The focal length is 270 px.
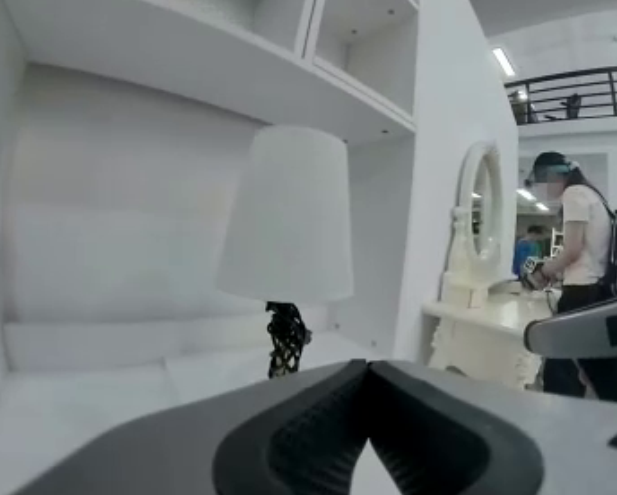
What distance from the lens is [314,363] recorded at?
20.68 inches

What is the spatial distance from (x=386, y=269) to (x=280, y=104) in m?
0.389

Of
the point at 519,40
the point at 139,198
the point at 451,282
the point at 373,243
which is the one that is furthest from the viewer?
the point at 519,40

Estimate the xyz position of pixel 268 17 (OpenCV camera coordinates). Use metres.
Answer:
(-0.095, -0.423, 0.417)

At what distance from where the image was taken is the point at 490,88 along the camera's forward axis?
50.76 inches

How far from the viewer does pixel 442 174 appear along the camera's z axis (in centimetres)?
99.8

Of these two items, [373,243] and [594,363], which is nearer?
[594,363]

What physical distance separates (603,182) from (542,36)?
251.6 cm

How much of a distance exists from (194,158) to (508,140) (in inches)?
80.30

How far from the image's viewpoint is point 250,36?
0.939 feet

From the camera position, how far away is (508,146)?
1.545 m

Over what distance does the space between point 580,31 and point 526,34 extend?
0.867m

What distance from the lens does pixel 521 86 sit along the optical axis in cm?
289.5

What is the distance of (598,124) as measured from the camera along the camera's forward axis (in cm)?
204.8

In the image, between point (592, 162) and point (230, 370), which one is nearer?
point (230, 370)

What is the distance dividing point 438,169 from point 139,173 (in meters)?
0.993

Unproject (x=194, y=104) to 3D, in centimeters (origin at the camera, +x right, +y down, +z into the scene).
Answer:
(-23.0, -27.0, 48.7)

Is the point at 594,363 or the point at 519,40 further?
the point at 519,40

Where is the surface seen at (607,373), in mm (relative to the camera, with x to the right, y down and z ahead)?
(215, 102, 116)

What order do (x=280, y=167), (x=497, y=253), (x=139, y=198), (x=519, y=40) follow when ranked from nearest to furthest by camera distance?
(x=280, y=167)
(x=139, y=198)
(x=497, y=253)
(x=519, y=40)

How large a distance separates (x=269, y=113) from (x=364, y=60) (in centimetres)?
32.1

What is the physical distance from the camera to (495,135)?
1.361 m

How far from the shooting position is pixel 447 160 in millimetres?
1013
